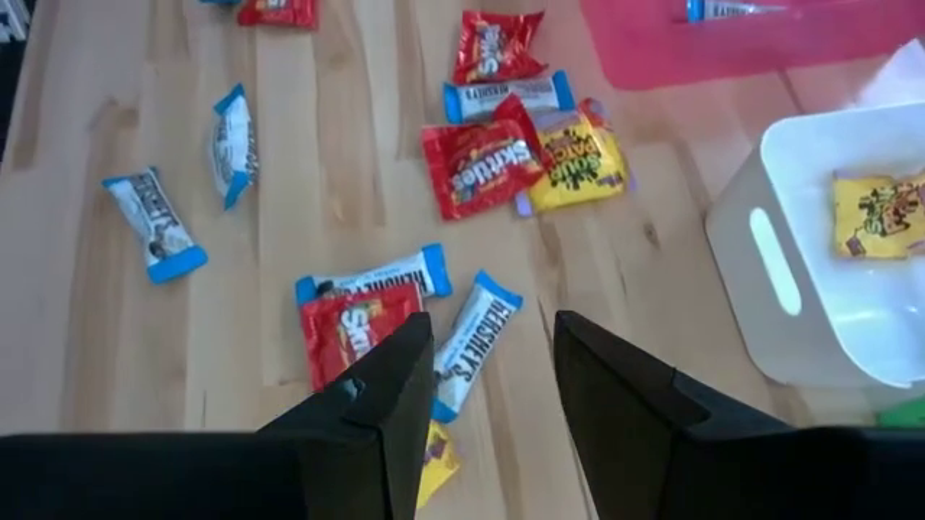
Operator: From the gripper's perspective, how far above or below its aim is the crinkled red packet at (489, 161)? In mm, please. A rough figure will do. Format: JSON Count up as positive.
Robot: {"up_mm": 6}
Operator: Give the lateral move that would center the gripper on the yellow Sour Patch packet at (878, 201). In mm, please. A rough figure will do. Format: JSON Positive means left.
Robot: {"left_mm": -245}
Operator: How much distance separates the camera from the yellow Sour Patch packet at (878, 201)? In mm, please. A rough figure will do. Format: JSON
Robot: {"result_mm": 284}
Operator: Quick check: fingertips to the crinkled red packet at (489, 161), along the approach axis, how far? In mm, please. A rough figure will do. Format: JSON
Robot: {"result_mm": 217}
